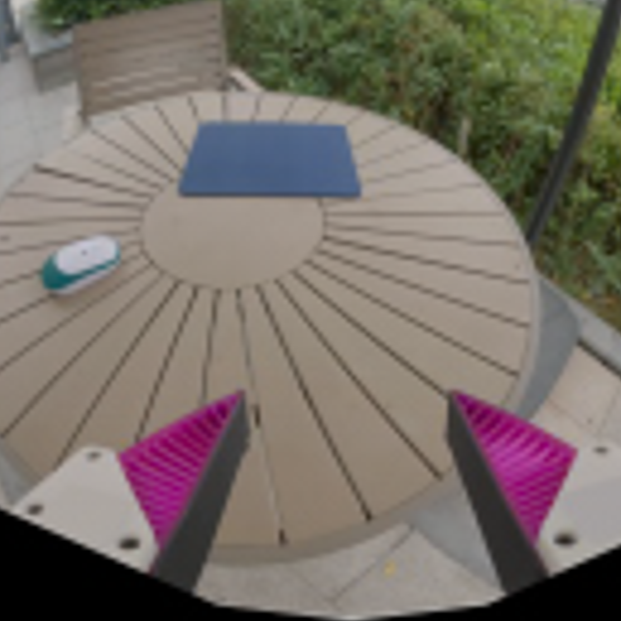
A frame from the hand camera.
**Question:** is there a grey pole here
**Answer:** yes

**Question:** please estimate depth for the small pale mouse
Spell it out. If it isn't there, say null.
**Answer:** sixteen inches

